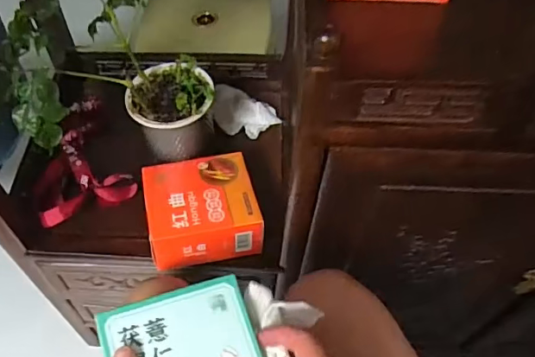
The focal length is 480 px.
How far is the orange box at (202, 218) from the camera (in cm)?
59.2
